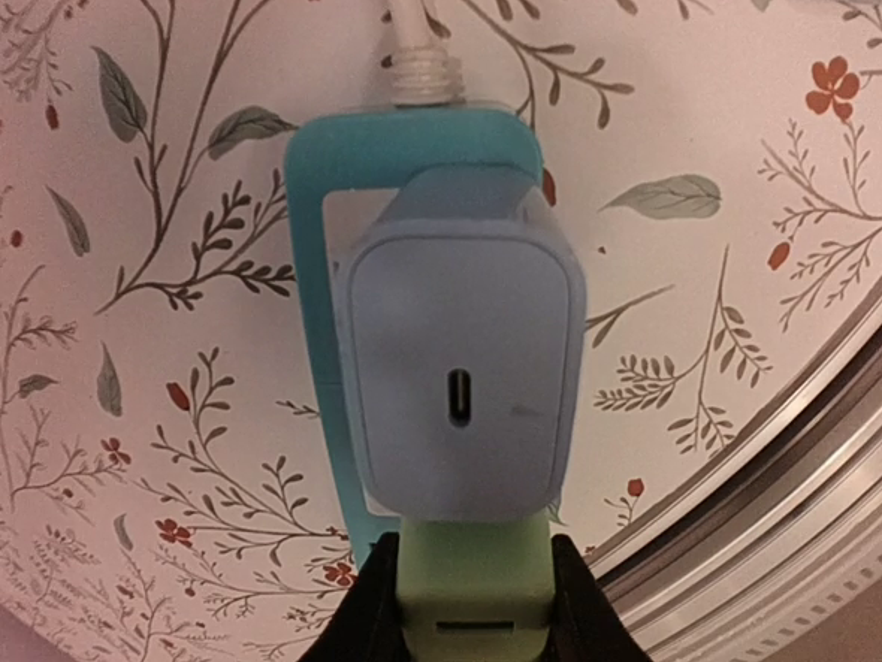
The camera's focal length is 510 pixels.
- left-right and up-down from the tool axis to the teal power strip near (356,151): 22 mm left / 74 mm up
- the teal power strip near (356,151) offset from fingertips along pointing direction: 29 mm
